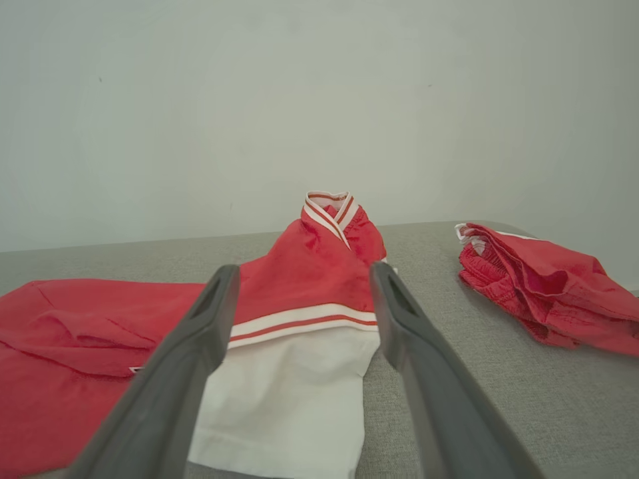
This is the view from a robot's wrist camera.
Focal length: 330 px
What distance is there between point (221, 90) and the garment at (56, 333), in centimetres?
~47.6 centimetres
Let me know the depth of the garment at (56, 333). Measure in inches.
~9.4 inches
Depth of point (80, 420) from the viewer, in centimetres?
~19.6 centimetres
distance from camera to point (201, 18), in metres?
~0.539 metres
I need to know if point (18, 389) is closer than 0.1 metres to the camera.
No
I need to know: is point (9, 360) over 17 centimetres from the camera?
Yes
